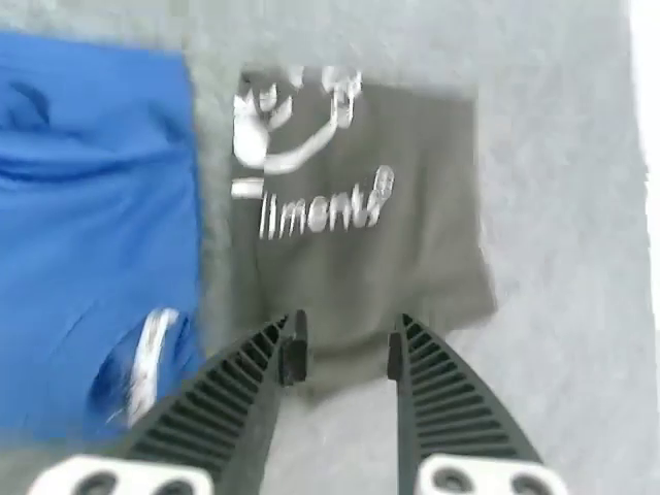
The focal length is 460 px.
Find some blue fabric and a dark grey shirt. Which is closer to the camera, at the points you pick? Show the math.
Blue fabric: at (99, 208), depth ≈ 23.2 cm
Dark grey shirt: at (356, 219), depth ≈ 27.1 cm
Compare the depths: 23.2 < 27.1
Answer: blue fabric
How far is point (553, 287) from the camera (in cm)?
35.8
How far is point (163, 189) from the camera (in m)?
0.24
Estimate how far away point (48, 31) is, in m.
0.23
